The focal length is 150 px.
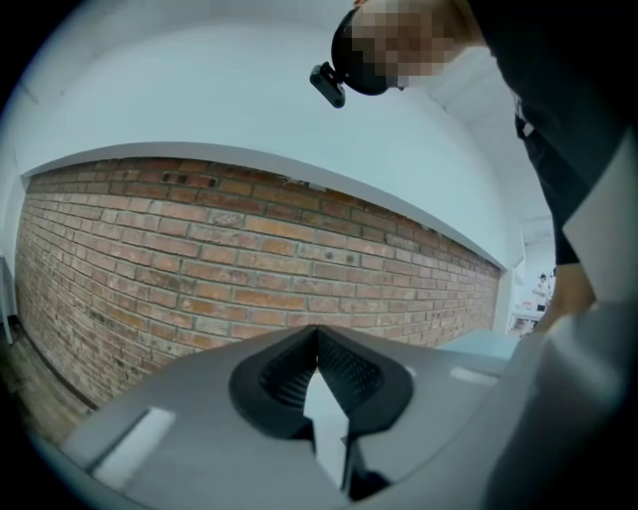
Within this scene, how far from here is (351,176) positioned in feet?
1.33

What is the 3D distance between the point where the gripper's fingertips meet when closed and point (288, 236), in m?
0.41

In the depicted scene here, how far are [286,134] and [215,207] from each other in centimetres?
30.9

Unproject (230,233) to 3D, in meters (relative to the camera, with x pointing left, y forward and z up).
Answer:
(0.272, 0.432, 0.066)

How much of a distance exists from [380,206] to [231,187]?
57.8 cm

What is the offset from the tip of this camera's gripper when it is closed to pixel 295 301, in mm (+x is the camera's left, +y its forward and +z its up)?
(81, 372, -101)

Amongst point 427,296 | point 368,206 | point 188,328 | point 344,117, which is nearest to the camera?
point 188,328

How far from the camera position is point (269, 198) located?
0.47 meters

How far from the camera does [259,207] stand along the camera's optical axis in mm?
461

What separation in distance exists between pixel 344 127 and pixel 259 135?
0.915 feet

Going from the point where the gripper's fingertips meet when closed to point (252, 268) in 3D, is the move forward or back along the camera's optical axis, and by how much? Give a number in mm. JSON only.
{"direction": "forward", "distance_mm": 337}

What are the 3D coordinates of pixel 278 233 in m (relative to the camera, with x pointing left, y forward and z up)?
(0.126, 0.476, 0.069)

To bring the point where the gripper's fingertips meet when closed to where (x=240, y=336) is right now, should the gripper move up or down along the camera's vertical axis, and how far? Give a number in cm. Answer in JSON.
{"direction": "down", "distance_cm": 21.1}

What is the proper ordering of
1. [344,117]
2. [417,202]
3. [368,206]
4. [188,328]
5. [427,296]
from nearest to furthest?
[188,328], [344,117], [417,202], [368,206], [427,296]

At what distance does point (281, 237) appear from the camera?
0.48 m

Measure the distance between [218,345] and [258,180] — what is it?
0.56 metres

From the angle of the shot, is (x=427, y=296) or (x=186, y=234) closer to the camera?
(x=186, y=234)

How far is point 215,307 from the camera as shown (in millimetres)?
405

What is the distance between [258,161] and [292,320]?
1.653 ft

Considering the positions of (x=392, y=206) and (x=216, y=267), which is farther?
(x=392, y=206)

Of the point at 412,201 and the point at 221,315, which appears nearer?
the point at 221,315

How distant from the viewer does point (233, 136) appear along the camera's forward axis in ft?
1.01

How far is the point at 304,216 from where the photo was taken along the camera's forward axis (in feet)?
1.66

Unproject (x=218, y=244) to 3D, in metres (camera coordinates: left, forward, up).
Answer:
(0.307, 0.420, 0.032)

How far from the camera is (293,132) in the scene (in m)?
0.36

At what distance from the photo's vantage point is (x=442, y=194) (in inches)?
21.87

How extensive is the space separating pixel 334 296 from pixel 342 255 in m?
0.15
